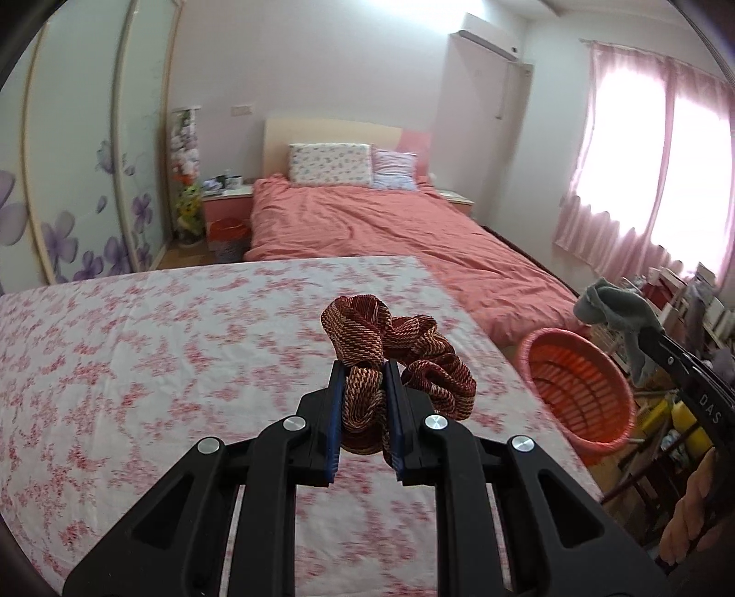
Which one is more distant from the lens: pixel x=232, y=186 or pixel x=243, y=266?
pixel x=232, y=186
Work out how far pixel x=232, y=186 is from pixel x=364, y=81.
Best guess: 144.5 centimeters.
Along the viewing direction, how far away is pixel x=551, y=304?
About 106.0 centimeters.
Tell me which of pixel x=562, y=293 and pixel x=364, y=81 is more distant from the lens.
The more distant is pixel x=364, y=81.
